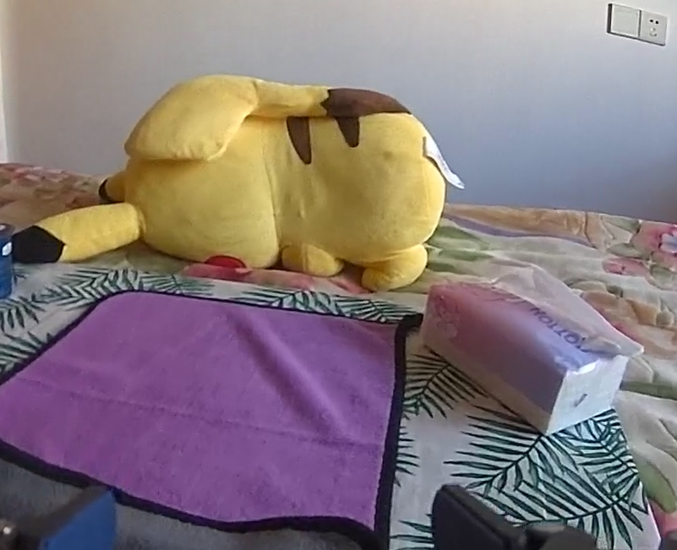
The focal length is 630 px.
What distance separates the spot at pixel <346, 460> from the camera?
37 cm
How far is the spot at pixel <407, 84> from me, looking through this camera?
162 cm
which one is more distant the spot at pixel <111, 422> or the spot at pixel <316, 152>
The spot at pixel <316, 152>
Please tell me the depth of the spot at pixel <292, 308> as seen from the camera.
58 cm
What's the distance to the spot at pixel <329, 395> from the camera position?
44 cm
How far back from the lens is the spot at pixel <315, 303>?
60 cm
